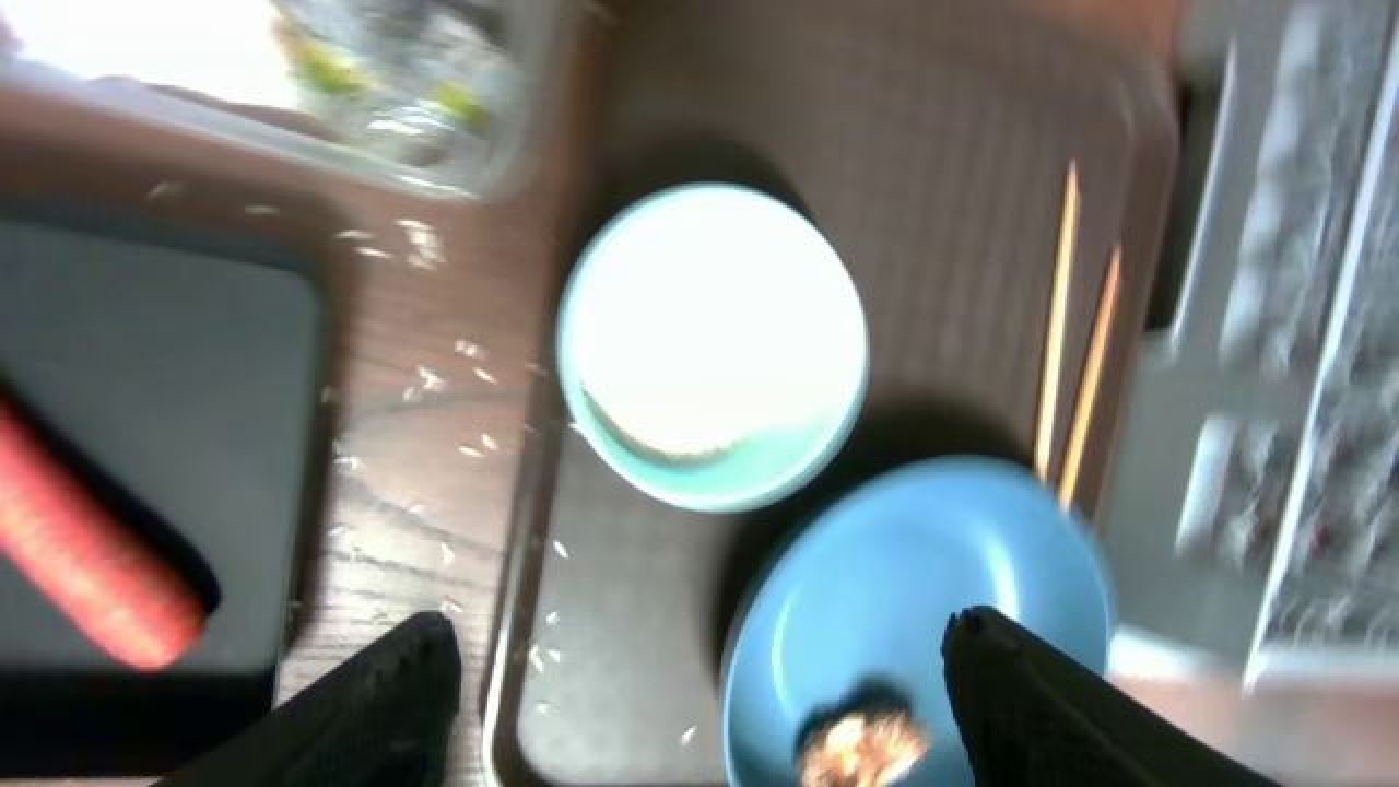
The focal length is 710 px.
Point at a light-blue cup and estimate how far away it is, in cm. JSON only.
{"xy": [707, 226], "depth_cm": 27.1}
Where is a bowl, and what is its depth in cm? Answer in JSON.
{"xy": [711, 315], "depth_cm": 30.1}
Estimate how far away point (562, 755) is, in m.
0.319
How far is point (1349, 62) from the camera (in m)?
0.305
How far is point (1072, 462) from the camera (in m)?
0.376
